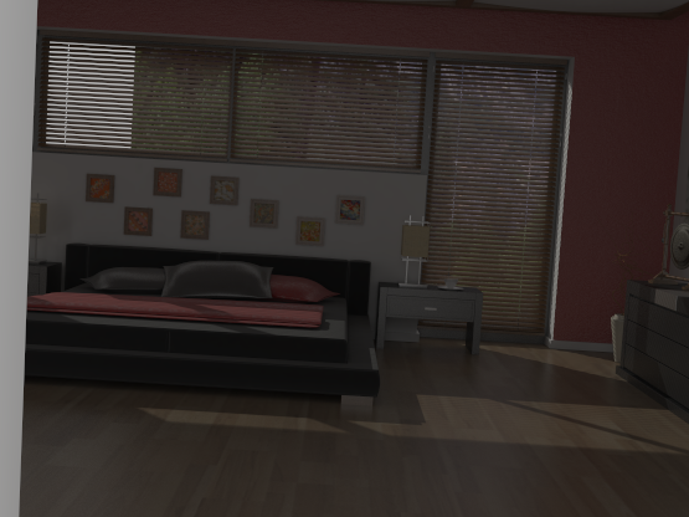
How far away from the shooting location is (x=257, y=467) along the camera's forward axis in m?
4.20

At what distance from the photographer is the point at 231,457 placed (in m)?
4.32

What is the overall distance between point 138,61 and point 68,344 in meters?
3.15

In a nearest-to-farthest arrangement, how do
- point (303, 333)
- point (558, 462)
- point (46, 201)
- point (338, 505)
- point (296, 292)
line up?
1. point (338, 505)
2. point (558, 462)
3. point (303, 333)
4. point (296, 292)
5. point (46, 201)

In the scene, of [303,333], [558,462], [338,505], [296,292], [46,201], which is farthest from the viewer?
[46,201]

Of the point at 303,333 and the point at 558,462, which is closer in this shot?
the point at 558,462

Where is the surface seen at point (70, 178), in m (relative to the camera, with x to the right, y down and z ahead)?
(-1.97, -0.57, 7.87)

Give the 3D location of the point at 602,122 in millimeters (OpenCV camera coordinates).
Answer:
(1848, -973, 7949)

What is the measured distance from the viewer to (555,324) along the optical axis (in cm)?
804

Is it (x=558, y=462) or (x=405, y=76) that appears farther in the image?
(x=405, y=76)

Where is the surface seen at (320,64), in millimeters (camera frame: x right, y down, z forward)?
(-175, -1425, 8108)

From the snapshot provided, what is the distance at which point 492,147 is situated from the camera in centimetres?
814

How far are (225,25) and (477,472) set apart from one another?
15.0 ft

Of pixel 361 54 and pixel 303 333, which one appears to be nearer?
pixel 303 333

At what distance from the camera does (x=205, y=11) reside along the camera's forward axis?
7.89 m

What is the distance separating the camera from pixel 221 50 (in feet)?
26.5

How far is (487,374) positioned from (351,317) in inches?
49.5

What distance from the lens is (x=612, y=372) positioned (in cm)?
712

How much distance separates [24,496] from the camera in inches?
143

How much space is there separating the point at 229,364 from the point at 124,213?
2724 mm

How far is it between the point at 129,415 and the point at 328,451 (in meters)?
1.01

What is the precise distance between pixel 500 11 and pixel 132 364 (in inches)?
156

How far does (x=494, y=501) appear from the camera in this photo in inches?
155
